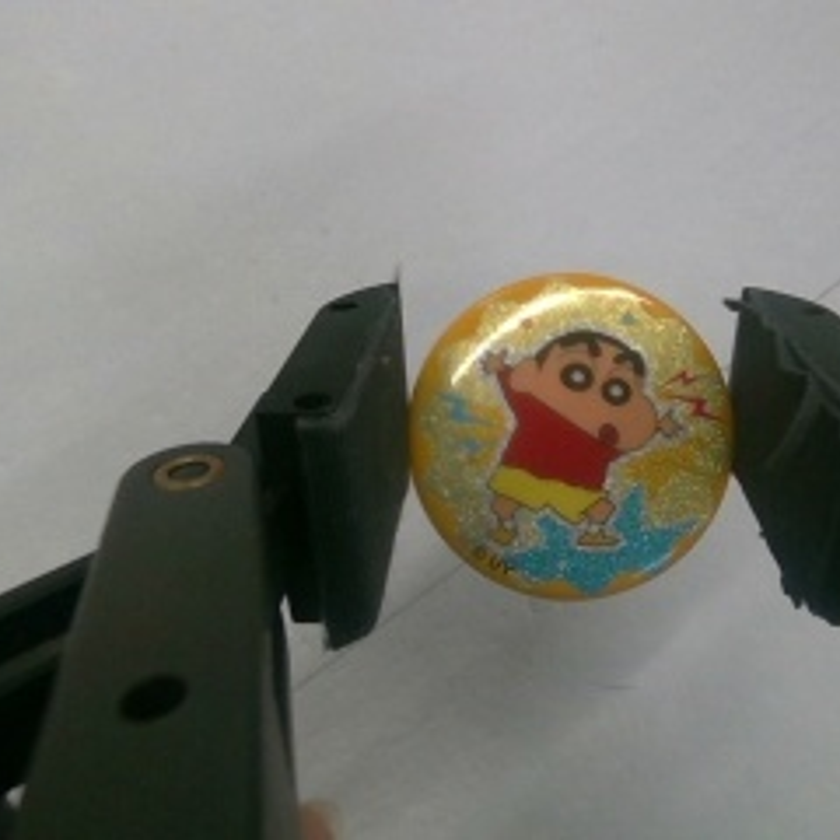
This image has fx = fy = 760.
> Is the round badge at pixel (572, 425)'s width under 9.2 centimetres?
Yes.
